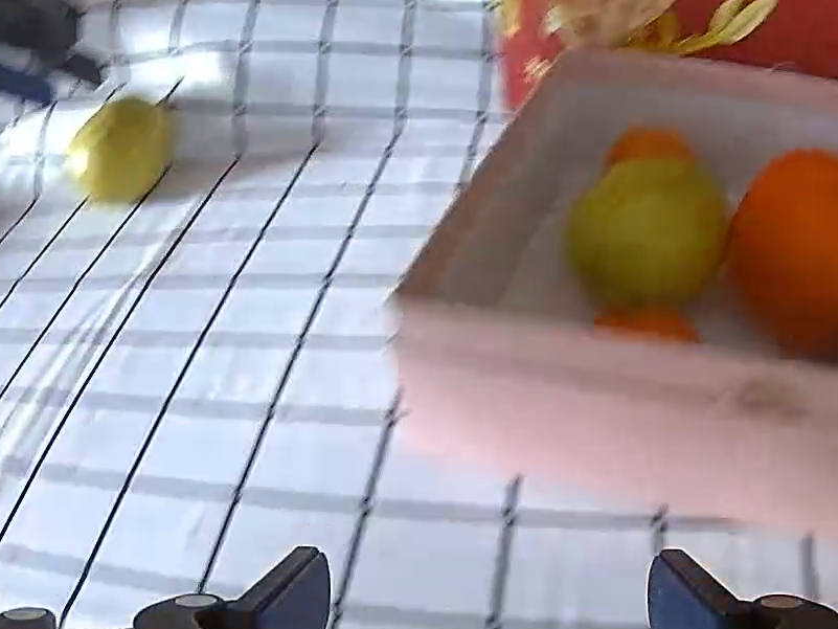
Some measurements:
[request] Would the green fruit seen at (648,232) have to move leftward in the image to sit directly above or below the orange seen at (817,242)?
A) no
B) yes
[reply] A
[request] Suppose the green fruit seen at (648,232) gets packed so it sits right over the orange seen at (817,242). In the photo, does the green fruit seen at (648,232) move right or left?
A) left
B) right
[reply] B
